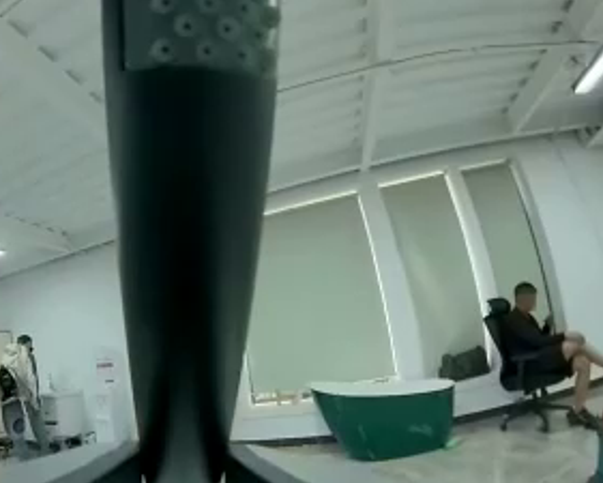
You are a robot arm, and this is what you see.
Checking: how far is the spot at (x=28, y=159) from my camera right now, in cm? 210.4
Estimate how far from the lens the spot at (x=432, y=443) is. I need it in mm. 2601
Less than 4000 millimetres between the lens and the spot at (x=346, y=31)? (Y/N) Y
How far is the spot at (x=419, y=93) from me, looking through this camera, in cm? 303.5
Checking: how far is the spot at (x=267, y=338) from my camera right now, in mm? 3683
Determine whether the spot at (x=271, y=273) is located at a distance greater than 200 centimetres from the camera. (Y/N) Y
